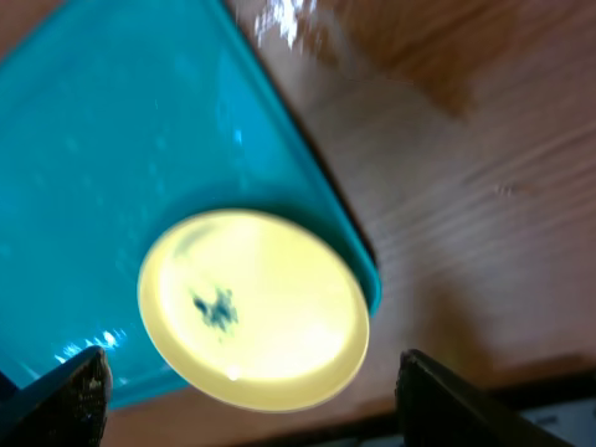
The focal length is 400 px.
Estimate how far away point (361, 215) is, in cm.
29.1
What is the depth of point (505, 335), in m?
0.31
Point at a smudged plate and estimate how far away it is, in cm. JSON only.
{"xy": [252, 308], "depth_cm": 33.6}
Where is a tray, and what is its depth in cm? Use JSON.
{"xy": [123, 132], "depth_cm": 29.4}
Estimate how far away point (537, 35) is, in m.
0.22
